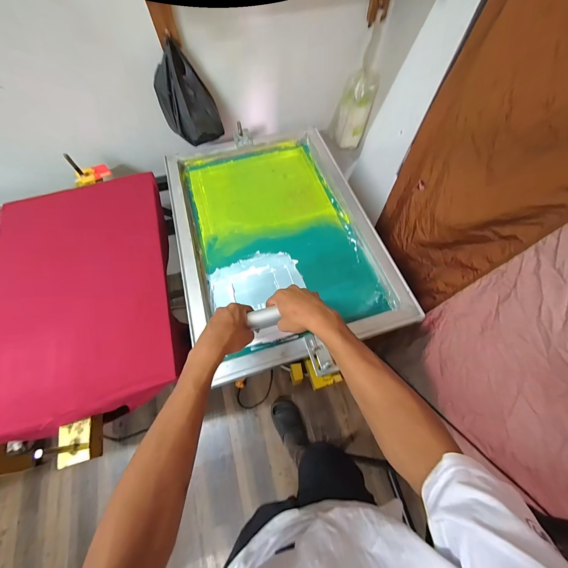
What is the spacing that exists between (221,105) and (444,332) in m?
0.867

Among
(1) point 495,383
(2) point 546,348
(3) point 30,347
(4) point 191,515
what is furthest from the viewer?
(4) point 191,515

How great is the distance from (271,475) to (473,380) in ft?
3.252

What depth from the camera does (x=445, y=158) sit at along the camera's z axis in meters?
0.515

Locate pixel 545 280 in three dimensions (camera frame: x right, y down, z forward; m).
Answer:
(0.401, -0.005, 0.404)

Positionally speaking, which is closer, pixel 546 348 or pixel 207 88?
pixel 546 348

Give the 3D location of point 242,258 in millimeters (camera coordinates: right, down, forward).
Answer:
(-100, -62, 637)

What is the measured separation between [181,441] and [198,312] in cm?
28.9

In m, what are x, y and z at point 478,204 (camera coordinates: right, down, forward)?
(0.349, -0.143, 0.472)

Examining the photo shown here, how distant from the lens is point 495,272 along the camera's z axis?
1.593ft

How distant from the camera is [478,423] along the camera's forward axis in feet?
1.758

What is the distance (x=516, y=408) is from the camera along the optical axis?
461 millimetres

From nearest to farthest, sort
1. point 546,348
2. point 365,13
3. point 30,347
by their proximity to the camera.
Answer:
point 546,348 → point 30,347 → point 365,13

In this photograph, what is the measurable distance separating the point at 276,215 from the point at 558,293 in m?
0.561

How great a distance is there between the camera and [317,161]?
2.570 ft

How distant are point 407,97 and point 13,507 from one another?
6.913 feet

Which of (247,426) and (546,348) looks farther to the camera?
(247,426)

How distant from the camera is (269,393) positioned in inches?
50.92

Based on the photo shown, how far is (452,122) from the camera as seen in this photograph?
0.489 m

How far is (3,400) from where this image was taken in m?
0.514

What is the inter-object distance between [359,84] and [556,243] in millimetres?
738

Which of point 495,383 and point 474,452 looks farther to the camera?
point 474,452

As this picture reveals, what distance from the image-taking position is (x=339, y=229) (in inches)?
26.43
